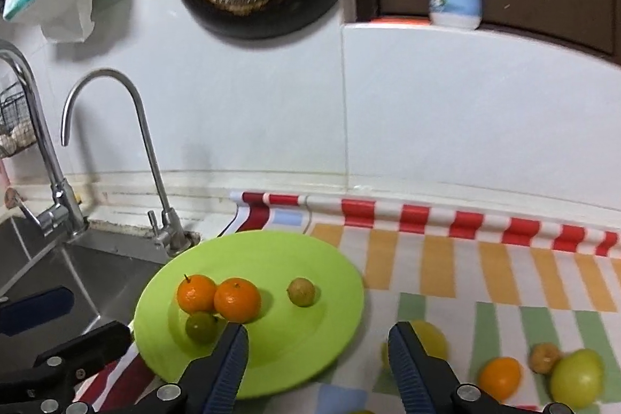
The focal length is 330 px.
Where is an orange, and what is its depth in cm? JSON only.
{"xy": [237, 296], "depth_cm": 27.5}
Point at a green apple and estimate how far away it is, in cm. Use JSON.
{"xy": [579, 375], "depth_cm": 16.8}
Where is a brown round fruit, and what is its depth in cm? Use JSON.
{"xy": [302, 291], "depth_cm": 29.1}
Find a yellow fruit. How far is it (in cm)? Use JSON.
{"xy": [430, 336], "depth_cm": 21.9}
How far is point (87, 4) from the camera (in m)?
0.29
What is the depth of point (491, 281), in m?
0.32
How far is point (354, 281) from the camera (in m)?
0.31
